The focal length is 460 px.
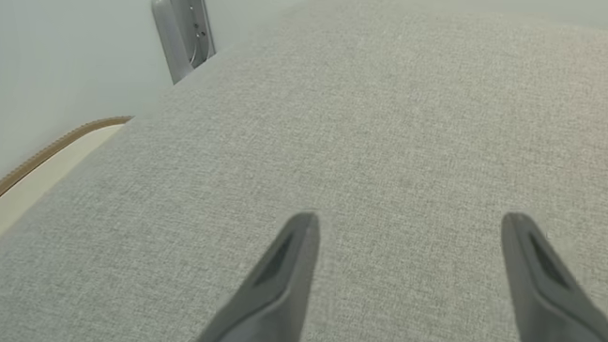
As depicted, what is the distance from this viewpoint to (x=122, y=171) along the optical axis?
0.996ft

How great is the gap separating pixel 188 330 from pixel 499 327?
0.14 m

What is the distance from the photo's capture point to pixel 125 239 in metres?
0.26

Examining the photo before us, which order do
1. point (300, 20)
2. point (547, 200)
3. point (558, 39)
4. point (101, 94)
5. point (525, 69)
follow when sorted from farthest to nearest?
point (101, 94)
point (300, 20)
point (558, 39)
point (525, 69)
point (547, 200)

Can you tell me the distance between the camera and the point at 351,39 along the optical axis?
418 mm

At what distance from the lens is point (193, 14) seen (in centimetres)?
99.2

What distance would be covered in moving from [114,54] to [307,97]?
1.749 feet

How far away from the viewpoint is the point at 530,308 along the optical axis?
76 millimetres

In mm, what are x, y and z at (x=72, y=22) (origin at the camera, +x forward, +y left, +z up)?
(688, 305, 199)

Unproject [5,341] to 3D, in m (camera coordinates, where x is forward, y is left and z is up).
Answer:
(0.237, 0.140, -0.081)

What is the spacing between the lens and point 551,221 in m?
0.23

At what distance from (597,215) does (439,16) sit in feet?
0.97

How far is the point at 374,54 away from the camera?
15.21 inches

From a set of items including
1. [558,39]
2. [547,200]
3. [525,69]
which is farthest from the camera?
[558,39]

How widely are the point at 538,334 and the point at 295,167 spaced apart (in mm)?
214

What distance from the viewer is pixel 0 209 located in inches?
23.37

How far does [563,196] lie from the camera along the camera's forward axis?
0.777 feet

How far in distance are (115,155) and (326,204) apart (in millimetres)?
152

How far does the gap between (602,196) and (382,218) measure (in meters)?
0.13

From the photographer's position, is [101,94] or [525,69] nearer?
[525,69]

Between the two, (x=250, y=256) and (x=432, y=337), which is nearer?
(x=432, y=337)

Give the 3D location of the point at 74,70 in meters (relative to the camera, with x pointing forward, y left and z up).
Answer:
(0.701, 0.309, 0.136)

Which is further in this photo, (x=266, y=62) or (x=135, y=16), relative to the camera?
(x=135, y=16)
